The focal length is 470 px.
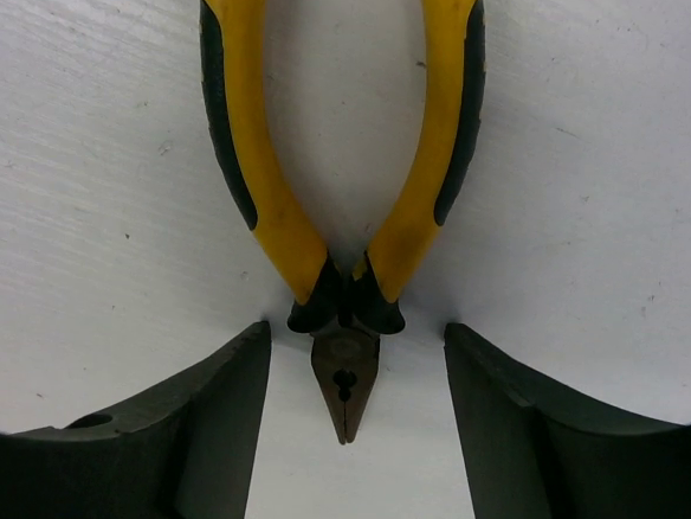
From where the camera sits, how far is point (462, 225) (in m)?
0.12

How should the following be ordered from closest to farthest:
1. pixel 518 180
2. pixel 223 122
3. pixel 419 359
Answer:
pixel 223 122, pixel 518 180, pixel 419 359

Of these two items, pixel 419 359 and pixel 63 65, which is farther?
pixel 419 359

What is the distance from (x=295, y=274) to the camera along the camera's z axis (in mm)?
119

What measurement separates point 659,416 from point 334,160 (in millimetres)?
156

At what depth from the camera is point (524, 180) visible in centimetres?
11.4

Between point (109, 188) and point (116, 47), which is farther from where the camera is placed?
point (109, 188)

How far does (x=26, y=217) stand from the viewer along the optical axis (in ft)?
0.42

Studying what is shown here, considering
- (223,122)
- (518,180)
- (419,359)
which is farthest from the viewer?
(419,359)

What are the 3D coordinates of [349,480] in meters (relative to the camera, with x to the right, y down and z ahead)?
(0.002, 0.098, 0.205)

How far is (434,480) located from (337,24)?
0.18 m

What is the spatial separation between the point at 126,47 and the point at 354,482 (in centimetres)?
18.6

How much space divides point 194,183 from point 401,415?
0.368 feet

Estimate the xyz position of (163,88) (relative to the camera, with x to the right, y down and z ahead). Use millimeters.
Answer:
(-41, -38, 105)

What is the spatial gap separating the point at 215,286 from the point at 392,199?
59 millimetres

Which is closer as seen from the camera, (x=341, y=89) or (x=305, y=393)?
(x=341, y=89)

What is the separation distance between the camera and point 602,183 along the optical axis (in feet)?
0.37

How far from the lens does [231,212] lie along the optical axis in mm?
124

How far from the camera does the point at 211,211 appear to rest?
124 millimetres

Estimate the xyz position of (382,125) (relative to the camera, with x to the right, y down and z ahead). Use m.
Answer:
(0.009, -0.031, 0.108)

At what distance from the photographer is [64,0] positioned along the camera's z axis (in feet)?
0.32

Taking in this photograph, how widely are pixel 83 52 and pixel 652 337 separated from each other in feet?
0.57

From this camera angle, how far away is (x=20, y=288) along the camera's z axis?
5.70 inches
